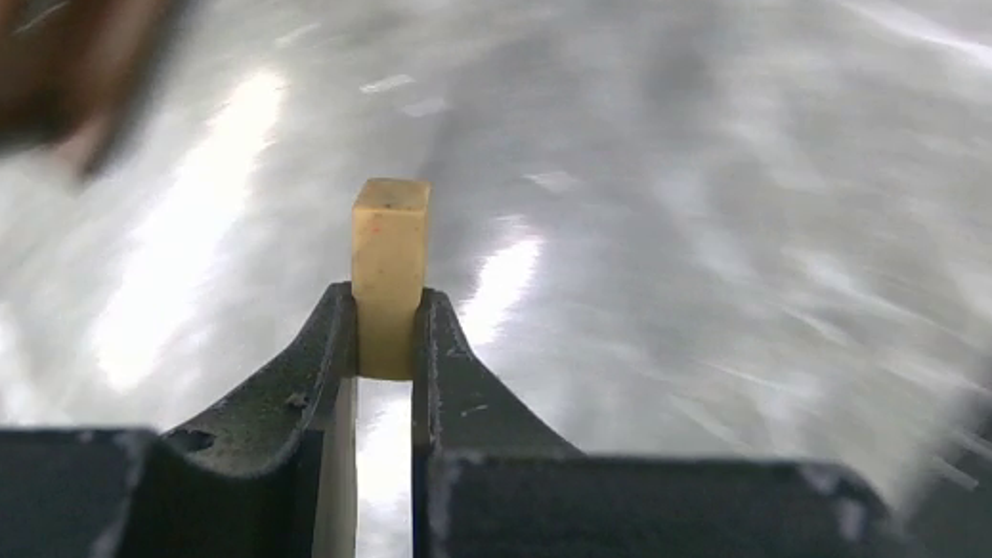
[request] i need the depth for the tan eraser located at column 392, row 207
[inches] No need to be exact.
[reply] 5 inches
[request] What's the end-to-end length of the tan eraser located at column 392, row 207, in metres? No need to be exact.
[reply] 0.04 metres
